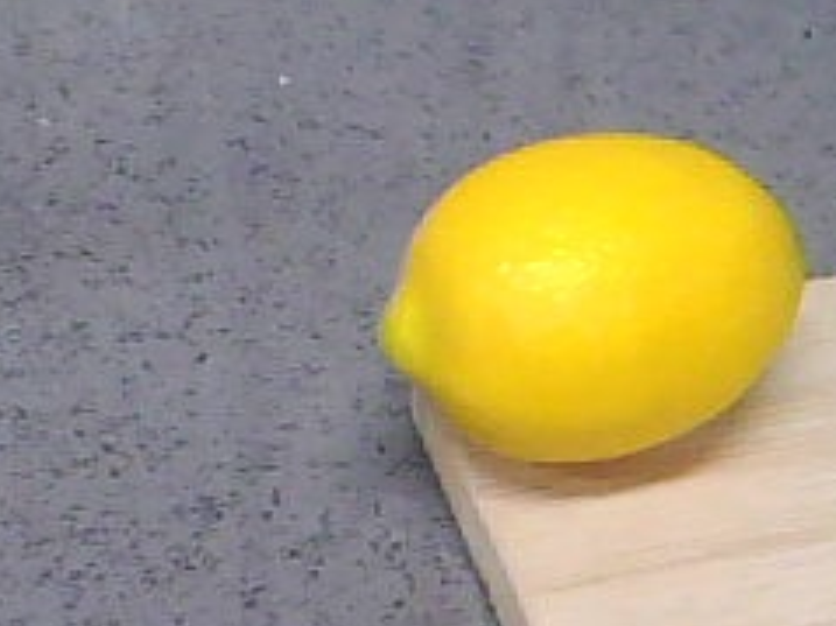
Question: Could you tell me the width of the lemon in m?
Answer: approx. 0.08 metres

